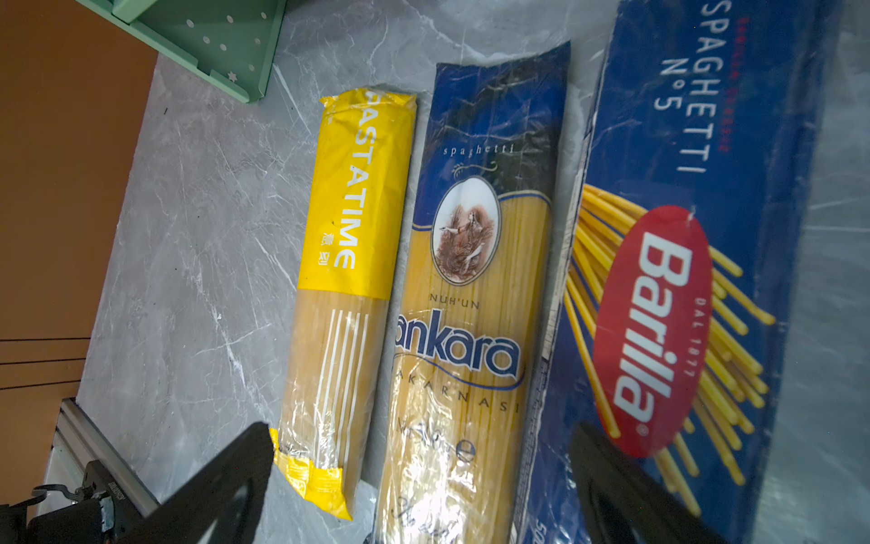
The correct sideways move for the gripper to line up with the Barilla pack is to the right.
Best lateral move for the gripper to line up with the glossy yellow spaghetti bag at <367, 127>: left.
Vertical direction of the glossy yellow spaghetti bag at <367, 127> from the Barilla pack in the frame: up
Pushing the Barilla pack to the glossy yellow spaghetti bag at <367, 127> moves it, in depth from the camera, farther
